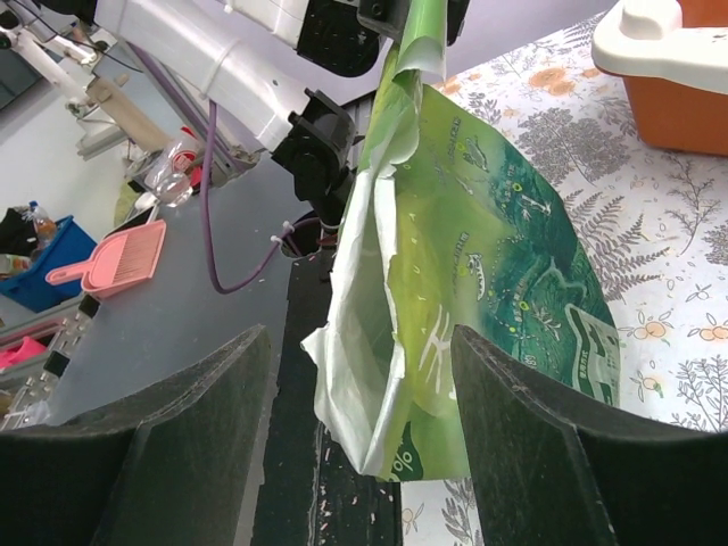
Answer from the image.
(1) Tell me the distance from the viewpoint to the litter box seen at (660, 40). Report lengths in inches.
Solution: ~12.9 in
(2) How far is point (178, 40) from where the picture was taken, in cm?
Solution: ~40.0 cm
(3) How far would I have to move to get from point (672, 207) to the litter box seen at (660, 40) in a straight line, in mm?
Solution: ~130 mm
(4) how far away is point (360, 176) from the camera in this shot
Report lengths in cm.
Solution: ~17.2 cm
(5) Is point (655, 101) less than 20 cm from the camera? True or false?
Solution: False
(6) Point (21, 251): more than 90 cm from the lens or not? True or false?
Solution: True
